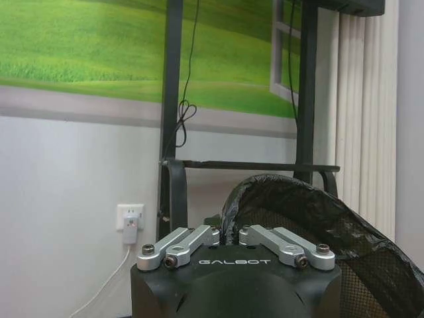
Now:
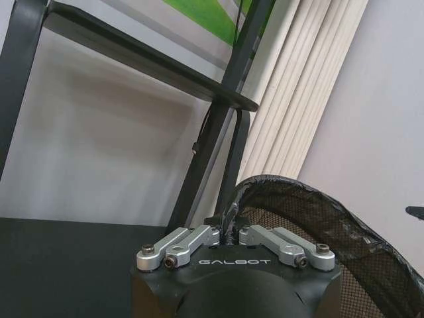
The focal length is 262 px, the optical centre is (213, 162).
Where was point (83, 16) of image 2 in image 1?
[212, 163]
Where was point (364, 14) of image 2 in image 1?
[400, 46]
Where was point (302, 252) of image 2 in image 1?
moved
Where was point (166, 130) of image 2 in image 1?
hidden
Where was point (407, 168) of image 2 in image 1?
out of view
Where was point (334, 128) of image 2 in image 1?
[413, 153]
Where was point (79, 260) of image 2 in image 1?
out of view
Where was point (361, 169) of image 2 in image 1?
out of view
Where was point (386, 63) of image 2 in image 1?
out of view
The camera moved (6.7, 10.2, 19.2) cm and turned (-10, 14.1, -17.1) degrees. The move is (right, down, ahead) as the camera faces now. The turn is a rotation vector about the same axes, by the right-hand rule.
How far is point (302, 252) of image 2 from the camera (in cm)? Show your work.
Same point in image 1: it moved, so can't triangulate
Estimated depth ≈ 15.2 cm
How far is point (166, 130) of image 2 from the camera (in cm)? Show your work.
Same point in image 1: hidden, so can't triangulate
Estimated depth ≈ 88.1 cm
